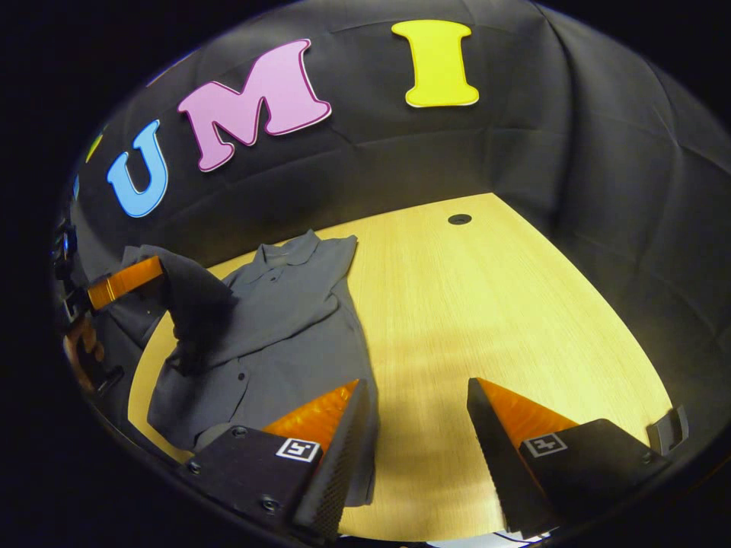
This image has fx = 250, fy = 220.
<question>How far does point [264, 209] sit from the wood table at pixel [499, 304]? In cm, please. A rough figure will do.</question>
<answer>roughly 60 centimetres</answer>
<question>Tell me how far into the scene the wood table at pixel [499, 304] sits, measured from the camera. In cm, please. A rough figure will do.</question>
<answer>28 centimetres, roughly.</answer>
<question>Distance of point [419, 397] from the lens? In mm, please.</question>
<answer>Estimated at 223 millimetres.</answer>
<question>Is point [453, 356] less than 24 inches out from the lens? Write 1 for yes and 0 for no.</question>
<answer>1</answer>
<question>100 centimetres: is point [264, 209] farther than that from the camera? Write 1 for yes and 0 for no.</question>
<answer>0</answer>
